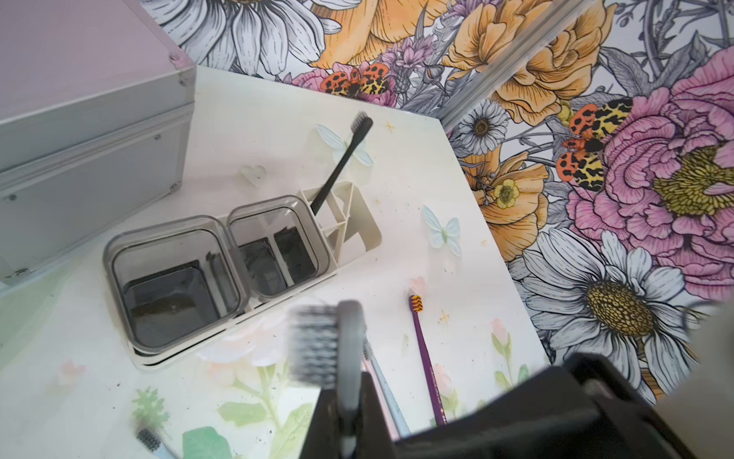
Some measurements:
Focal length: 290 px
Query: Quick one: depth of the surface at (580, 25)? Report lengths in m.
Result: 0.583 m
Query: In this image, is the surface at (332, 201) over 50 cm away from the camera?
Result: No
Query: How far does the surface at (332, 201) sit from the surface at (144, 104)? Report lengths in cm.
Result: 16.4 cm
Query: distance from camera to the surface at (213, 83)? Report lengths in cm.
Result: 40.0 cm
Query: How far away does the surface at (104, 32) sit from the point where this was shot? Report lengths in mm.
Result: 172 mm
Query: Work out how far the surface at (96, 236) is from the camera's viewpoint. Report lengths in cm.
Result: 25.2 cm
